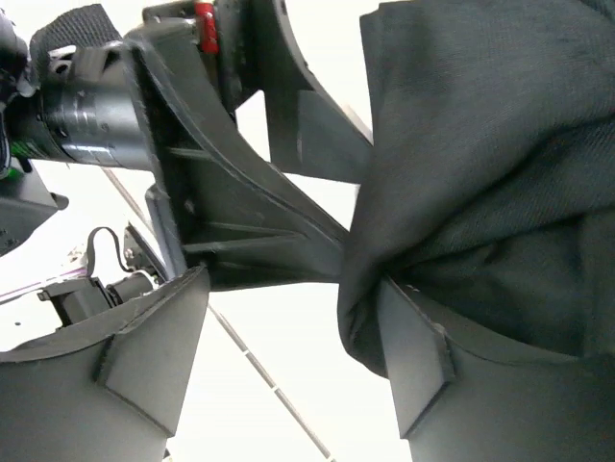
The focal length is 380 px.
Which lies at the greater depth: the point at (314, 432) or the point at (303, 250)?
point at (314, 432)

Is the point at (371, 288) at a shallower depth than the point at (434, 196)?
No

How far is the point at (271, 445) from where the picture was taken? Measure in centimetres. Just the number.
44.9

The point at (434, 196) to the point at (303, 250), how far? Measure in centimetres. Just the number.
5.7

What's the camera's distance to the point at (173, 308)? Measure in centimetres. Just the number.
10.8

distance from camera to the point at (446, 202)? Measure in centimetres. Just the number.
11.2

